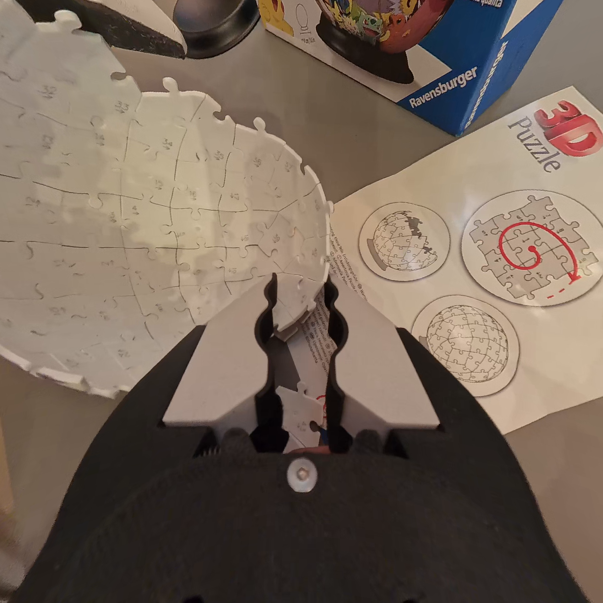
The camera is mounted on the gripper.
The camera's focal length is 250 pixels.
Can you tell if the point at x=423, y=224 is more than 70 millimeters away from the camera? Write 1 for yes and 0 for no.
1
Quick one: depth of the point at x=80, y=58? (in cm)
Roughly 8.2 centimeters.
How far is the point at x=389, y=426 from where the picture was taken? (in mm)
Looks like 62 millimeters.
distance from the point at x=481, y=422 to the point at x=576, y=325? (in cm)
About 10.4 centimeters apart.
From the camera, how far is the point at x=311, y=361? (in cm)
Roughly 14.7 centimeters from the viewpoint.
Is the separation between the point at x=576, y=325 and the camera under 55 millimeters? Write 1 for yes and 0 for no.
0
